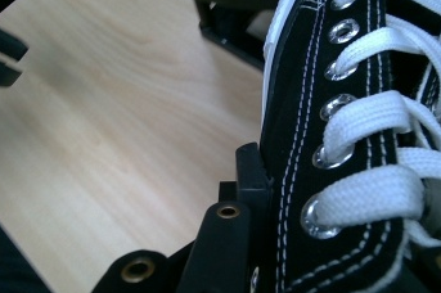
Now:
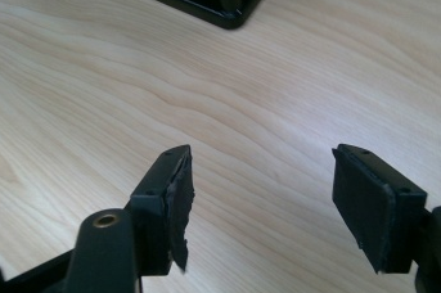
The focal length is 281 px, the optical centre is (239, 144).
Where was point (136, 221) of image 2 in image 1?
on the gripper
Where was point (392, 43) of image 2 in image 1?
out of view
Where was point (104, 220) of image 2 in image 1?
on the gripper
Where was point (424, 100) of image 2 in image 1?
out of view
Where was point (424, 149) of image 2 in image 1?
out of view
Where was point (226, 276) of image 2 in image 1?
out of view
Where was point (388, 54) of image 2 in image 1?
out of view
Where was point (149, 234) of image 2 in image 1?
on the gripper
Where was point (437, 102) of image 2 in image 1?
out of view
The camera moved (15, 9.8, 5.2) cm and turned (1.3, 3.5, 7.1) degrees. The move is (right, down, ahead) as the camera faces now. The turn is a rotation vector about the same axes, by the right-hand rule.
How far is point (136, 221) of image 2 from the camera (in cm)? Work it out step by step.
Match in image 1: it moves with the camera, so can't triangulate
Estimated depth ≈ 7.2 cm
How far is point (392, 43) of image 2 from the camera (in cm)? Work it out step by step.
Match in image 1: out of view, so can't triangulate
Estimated depth ≈ 19.8 cm
